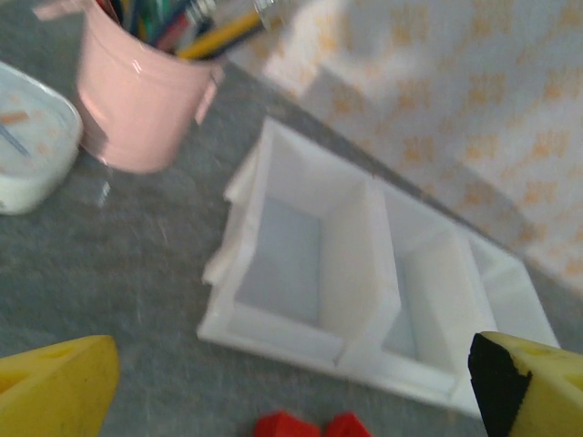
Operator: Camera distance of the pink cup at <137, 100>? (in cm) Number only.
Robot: 24.8
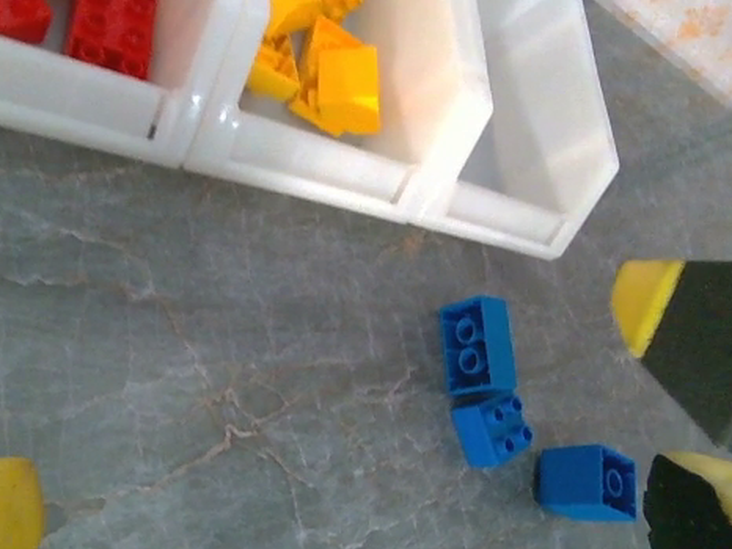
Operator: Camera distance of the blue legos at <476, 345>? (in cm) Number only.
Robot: 32.9
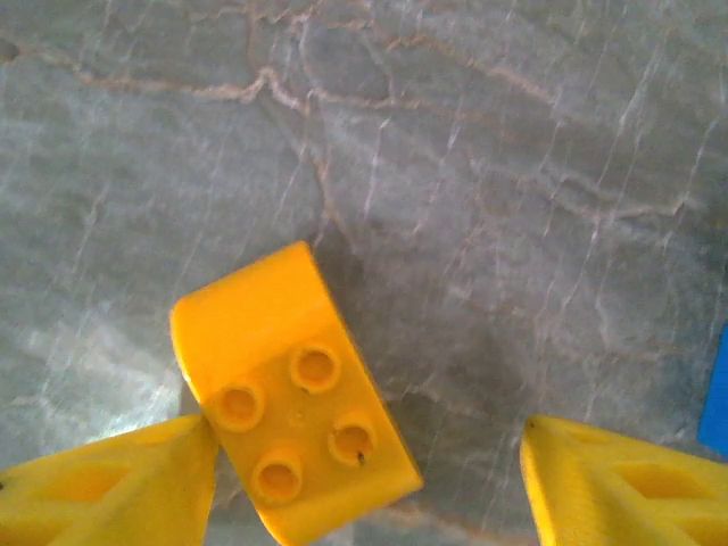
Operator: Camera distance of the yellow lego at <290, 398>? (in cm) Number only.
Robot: 8.6
